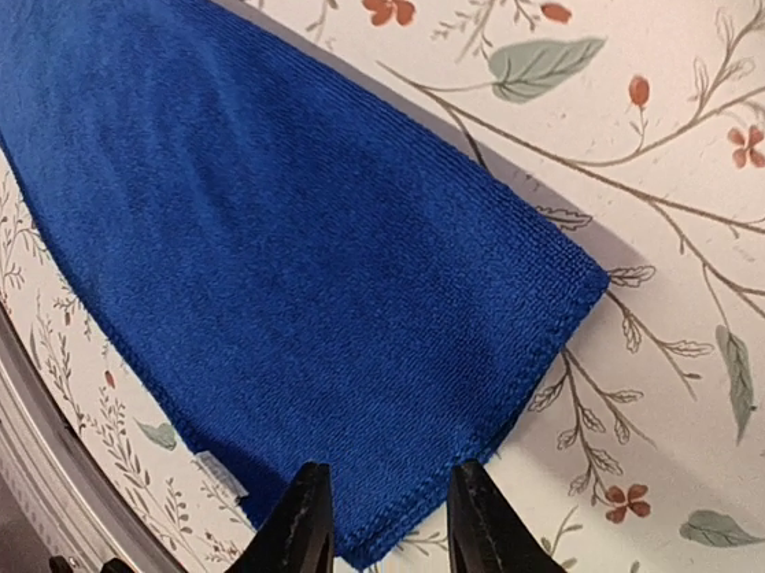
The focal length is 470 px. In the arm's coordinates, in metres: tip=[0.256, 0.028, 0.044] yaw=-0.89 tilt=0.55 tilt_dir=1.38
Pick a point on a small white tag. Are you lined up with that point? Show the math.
Small white tag: pixel (209, 464)
Where the gripper would land: (433, 421)
Error right in the image ≈ -0.088 m
Error up in the image ≈ -0.033 m
Image right, in the arm's axes = (cos(yaw), sin(yaw)) = (cos(-0.89), sin(-0.89)) = (0.629, -0.777)
Image up, in the arm's axes = (-sin(yaw), cos(yaw)) = (0.777, 0.629)
Move = error right × image right + error up × image up = -0.088 × (0.629, -0.777) + (-0.033) × (0.777, 0.629) = (-0.081, 0.048) m
Goal = tip + move = (0.256, 0.028) + (-0.081, 0.048) = (0.175, 0.076) m
Distance to move = √((-0.081)² + 0.048²) = 0.094 m
Lined up (within 0.02 m)? 0.094 ≥ 0.02, so no
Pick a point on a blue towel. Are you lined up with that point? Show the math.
Blue towel: pixel (321, 288)
Where the gripper would land: (433, 421)
Error right in the image ≈ -0.034 m
Error up in the image ≈ 0.038 m
Image right, in the arm's axes = (cos(yaw), sin(yaw)) = (cos(-0.89), sin(-0.89)) = (0.629, -0.777)
Image up, in the arm's axes = (-sin(yaw), cos(yaw)) = (0.777, 0.629)
Move = error right × image right + error up × image up = -0.034 × (0.629, -0.777) + 0.038 × (0.777, 0.629) = (0.008, 0.050) m
Goal = tip + move = (0.256, 0.028) + (0.008, 0.050) = (0.264, 0.078) m
Distance to move = √(0.008² + 0.050²) = 0.051 m
Lined up (within 0.02 m)? 0.051 ≥ 0.02, so no
